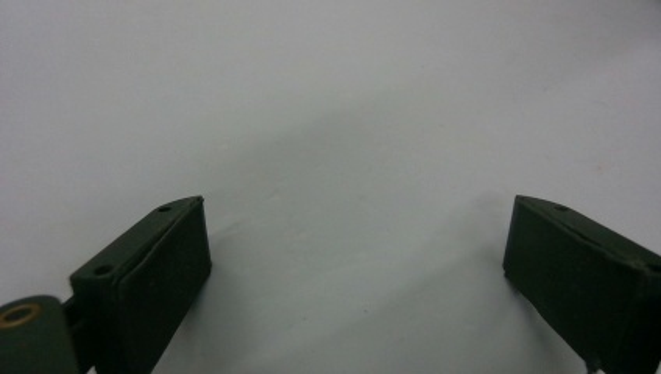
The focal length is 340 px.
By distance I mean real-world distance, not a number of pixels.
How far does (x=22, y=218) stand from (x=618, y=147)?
0.685 ft

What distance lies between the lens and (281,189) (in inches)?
4.50

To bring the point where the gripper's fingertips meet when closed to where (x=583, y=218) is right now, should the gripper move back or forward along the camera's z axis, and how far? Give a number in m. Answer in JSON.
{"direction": "back", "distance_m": 0.042}

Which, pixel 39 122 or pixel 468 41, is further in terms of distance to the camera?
pixel 468 41

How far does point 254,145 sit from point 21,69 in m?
0.106

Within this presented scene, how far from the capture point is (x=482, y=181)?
11.7cm

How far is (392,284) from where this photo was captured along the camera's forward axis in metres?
0.100

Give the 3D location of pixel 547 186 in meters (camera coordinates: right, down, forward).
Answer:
(0.075, 0.000, 0.116)

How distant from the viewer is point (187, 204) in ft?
0.267

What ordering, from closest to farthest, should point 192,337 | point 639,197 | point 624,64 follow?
point 192,337 → point 639,197 → point 624,64

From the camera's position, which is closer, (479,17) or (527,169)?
(527,169)

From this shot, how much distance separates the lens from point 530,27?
15.7 centimetres

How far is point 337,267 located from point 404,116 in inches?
2.53

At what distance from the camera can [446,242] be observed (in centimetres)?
10.7

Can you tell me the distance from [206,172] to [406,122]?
0.075 meters

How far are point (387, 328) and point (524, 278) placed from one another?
0.124ft

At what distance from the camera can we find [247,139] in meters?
0.124

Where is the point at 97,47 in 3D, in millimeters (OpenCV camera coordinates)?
(-101, -60, 145)

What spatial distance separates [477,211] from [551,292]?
0.138 ft

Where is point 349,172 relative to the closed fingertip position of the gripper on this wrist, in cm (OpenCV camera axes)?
(-0.3, -1.3, 0.4)

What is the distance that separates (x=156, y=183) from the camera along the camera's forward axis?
115 millimetres

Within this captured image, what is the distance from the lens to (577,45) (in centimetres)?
15.2

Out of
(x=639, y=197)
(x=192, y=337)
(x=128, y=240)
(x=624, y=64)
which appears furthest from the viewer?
(x=624, y=64)

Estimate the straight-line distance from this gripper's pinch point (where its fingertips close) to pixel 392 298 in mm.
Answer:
30

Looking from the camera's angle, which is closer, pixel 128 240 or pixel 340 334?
pixel 128 240

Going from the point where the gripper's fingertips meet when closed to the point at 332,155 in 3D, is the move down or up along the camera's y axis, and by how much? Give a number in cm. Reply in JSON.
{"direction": "up", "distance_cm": 1.9}

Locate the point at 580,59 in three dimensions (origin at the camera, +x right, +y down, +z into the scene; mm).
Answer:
(110, -56, 147)
